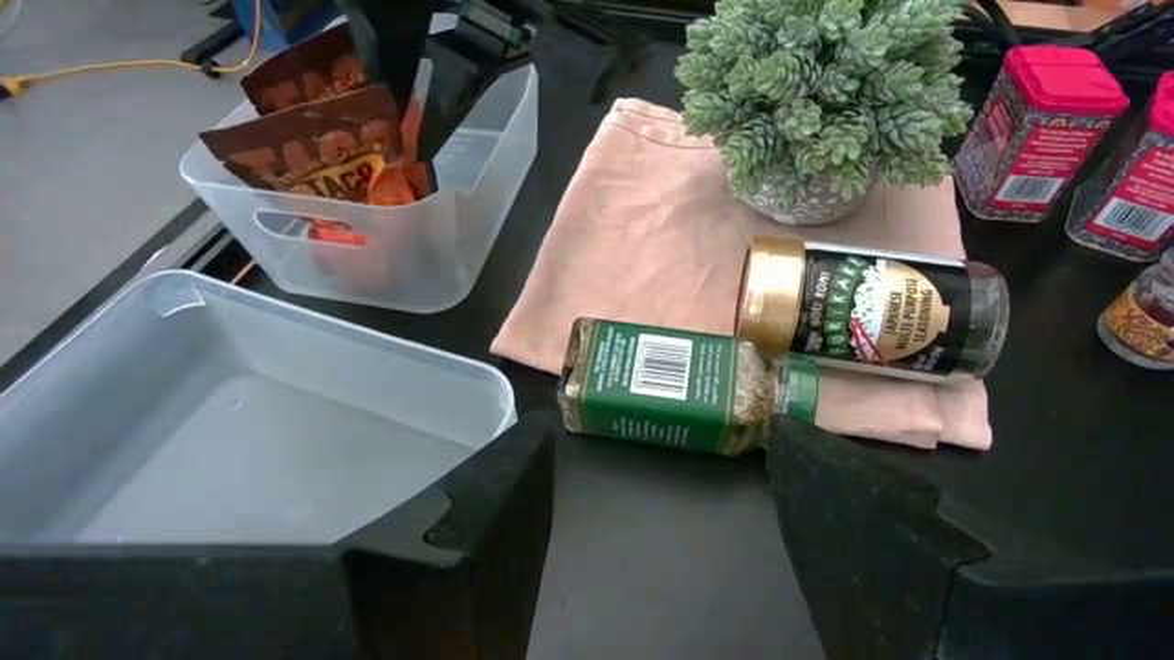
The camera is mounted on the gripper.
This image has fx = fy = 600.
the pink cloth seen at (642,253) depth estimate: 0.35m.
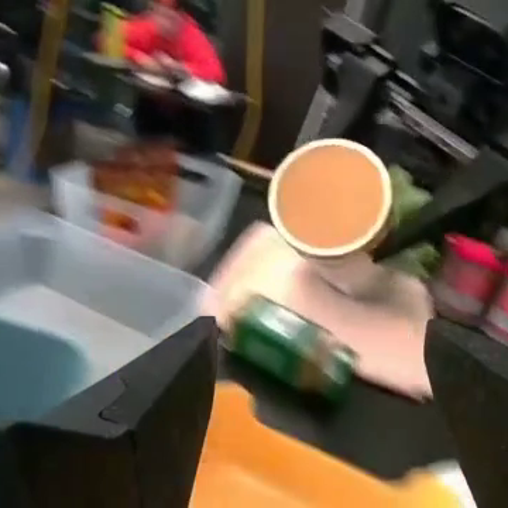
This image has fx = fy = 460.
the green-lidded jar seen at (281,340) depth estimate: 0.36m.
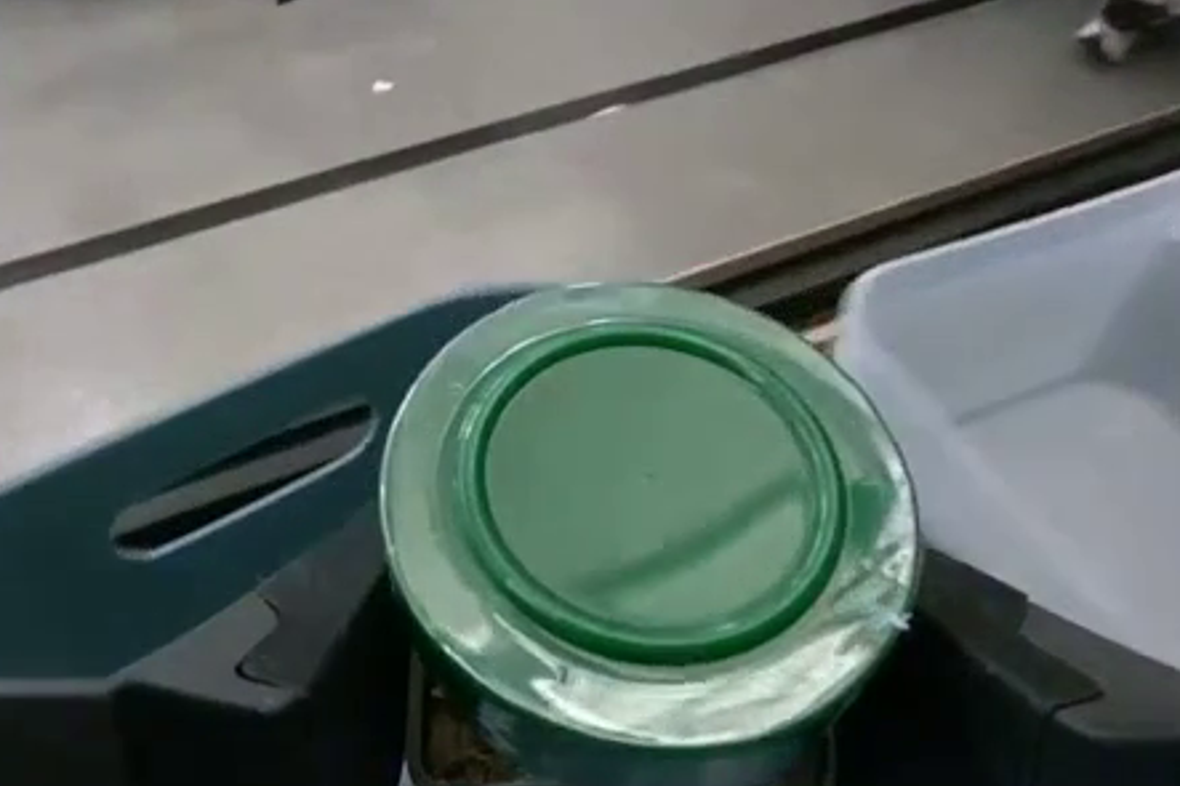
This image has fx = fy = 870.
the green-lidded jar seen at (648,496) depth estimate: 0.07m.
